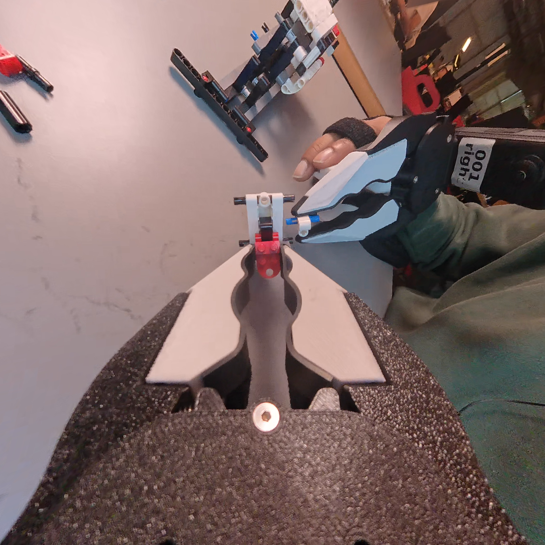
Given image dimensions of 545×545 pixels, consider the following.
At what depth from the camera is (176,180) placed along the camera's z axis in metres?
0.159

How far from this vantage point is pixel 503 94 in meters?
4.142

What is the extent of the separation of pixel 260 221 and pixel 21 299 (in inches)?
4.69

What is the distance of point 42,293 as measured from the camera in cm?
10.0

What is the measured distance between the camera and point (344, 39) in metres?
0.450

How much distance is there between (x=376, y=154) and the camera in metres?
0.161

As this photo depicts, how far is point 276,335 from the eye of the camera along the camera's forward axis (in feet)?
0.595

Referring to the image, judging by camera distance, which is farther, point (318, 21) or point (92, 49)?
point (318, 21)

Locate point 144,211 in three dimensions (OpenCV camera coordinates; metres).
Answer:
(-0.078, -0.037, 0.139)

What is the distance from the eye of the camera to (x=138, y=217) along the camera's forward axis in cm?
13.6

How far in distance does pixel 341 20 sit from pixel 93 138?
0.609m

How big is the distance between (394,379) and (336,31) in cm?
33.3

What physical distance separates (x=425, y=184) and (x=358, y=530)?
0.235 metres

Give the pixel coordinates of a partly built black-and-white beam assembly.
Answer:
[265, 73]

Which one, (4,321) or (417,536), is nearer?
(417,536)

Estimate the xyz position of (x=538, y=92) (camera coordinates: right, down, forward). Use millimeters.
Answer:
(4692, -3172, 4028)

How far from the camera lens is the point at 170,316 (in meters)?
0.084

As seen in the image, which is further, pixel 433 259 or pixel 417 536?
pixel 433 259
